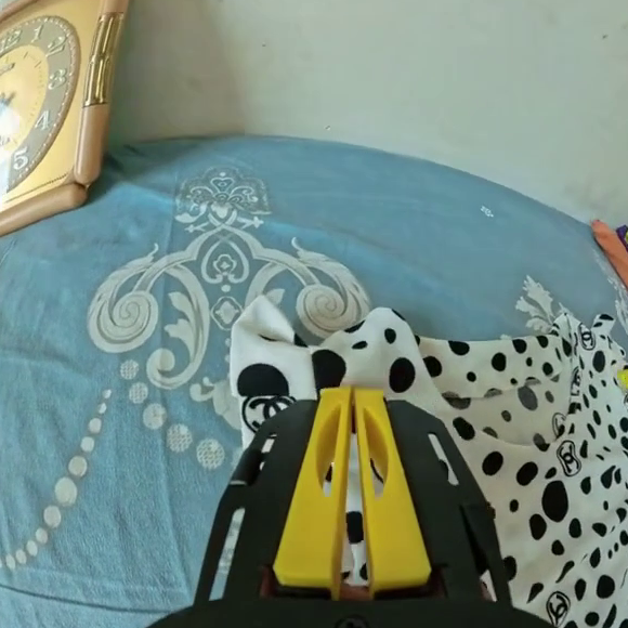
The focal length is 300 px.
<question>Tell me the distance from the viewpoint to the spot at pixel 107,455. [millimetres] A rough figure will do. Number only.</question>
<answer>171</answer>
<question>how far between the spot at pixel 588,594 and the spot at pixel 107,455
[millimetres] A rough figure will do. Number only.</question>
<answer>444</answer>
<question>what is distance of the spot at pixel 162,365 to the camera
[millimetres] A rough figure will do. Number only.</question>
<answer>218</answer>
<question>What's the distance from my viewpoint to the spot at pixel 525,226 in millimetres? A rough figure will do. Number only.</question>
<answer>473</answer>
<question>Is the gap between the camera and the spot at pixel 210,335 smaller than 400 mm?</question>
<answer>Yes.</answer>
<question>Please report the distance between the lens and the spot at pixel 561,555. [millimetres] A rough figure will do. Number only.</question>
<answer>147</answer>
